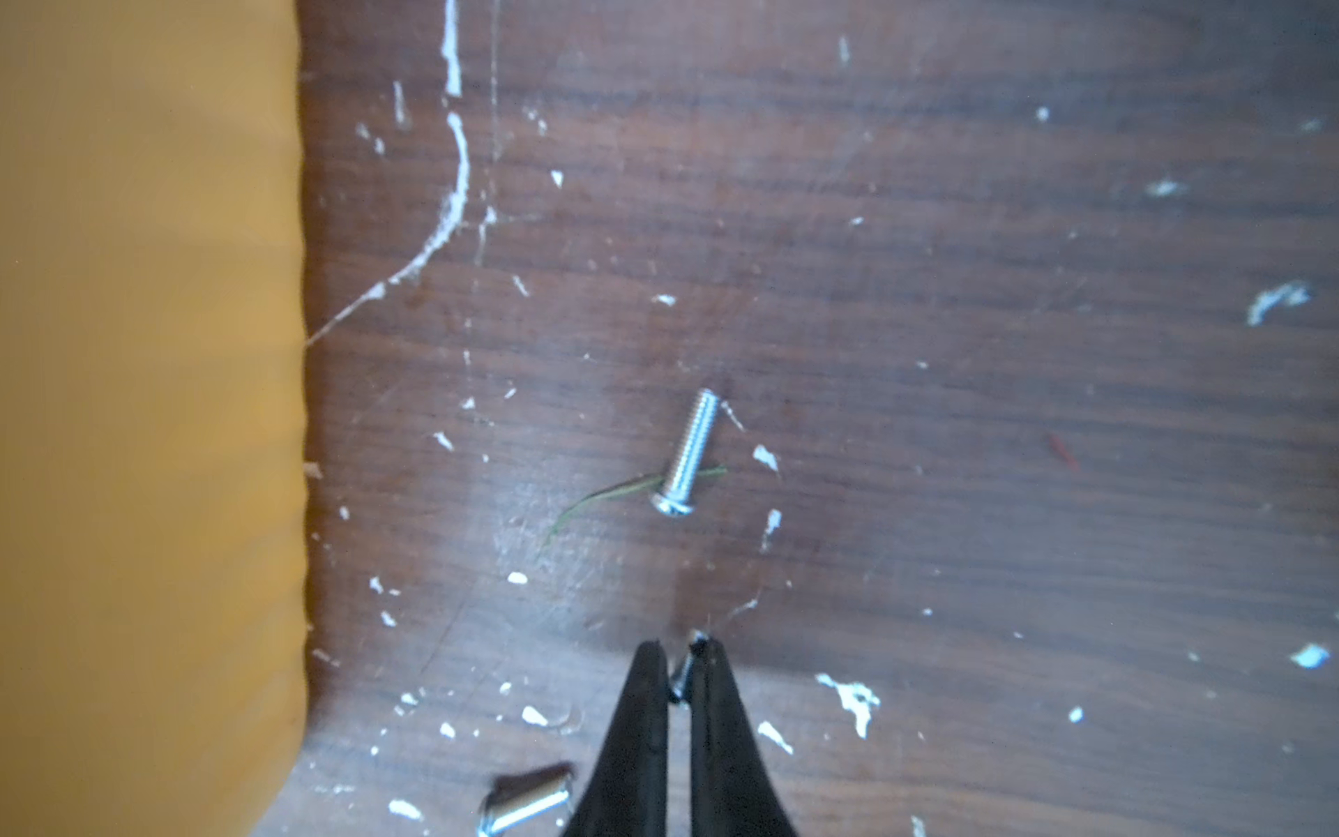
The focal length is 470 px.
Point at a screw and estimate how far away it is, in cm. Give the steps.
Location: (671, 503)
Edge pixels: (666, 514), (719, 399)
Apparent span = √((719 − 666)² + (514 − 399)²) = 127 px
True span ≈ 2.3 cm
Distance from the camera = focal length × true span ÷ apparent span = 470 × 2.3 ÷ 127 = 8.5 cm
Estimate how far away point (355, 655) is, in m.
0.112
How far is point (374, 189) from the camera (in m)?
0.087
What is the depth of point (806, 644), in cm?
10.4
